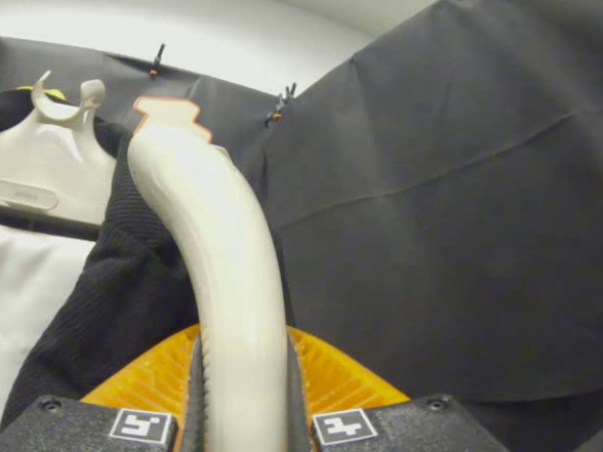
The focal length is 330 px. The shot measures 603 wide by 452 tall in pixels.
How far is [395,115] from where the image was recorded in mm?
515

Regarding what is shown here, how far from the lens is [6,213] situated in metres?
0.147

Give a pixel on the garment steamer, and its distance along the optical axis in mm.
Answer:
[228, 281], 109 mm

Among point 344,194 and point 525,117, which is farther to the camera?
point 344,194

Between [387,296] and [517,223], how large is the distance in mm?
218

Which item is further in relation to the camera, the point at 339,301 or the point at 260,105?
the point at 260,105

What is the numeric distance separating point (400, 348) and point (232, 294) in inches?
15.65

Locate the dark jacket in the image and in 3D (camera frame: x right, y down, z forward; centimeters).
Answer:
(120,272), at (-9.6, 3.1, 15.7)

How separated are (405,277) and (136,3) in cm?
162.4

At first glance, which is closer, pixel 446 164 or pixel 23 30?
pixel 446 164

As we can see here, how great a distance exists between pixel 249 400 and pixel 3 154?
23.2 centimetres

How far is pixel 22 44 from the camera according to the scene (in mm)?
475

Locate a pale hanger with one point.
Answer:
[38, 167]

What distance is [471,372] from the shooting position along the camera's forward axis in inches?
13.21

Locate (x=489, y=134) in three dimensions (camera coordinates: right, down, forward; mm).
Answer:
(257, -129, 373)

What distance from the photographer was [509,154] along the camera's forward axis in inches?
13.73

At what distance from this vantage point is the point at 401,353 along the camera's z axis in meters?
0.421

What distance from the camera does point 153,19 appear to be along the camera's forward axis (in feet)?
3.452

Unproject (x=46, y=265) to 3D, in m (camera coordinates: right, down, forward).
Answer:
(-0.144, 0.031, 0.147)

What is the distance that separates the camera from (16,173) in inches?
6.14
